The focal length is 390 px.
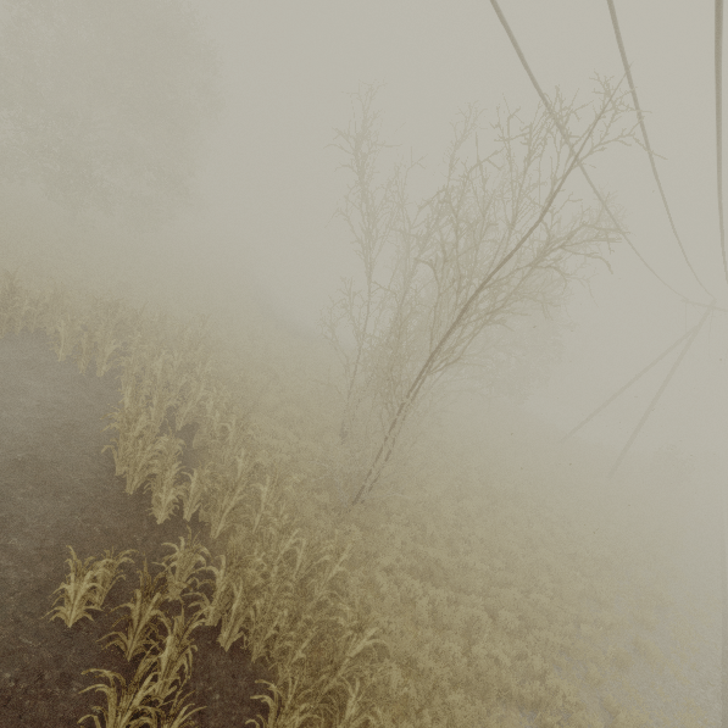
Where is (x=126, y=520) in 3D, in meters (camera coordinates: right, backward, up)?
(-5.16, -8.26, -3.40)

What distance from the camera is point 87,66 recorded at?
85.8 feet

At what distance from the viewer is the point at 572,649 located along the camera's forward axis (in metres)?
9.65

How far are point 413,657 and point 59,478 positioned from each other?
857 cm

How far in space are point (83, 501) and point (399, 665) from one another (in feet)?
24.0

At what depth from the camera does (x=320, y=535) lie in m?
9.85

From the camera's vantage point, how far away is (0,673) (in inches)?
206

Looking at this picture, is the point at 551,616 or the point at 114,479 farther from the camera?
the point at 551,616

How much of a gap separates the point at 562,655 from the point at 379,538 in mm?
5083

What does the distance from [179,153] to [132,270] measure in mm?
10963

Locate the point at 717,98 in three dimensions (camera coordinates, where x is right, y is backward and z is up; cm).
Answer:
(490, -563, 368)

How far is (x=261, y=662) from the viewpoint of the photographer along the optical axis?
674 centimetres

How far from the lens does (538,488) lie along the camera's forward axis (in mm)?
18842

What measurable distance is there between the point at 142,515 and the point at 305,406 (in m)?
8.59

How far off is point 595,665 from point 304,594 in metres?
7.77

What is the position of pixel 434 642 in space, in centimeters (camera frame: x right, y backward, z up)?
(155, -845, -614)

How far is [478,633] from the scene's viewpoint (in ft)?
30.9

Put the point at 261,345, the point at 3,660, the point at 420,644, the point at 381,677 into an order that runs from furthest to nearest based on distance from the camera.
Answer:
the point at 261,345 > the point at 420,644 > the point at 381,677 > the point at 3,660

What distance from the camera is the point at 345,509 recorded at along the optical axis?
432 inches

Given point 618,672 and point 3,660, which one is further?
point 618,672

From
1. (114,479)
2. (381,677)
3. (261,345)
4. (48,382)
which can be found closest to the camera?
(381,677)

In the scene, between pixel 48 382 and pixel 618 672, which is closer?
pixel 618 672
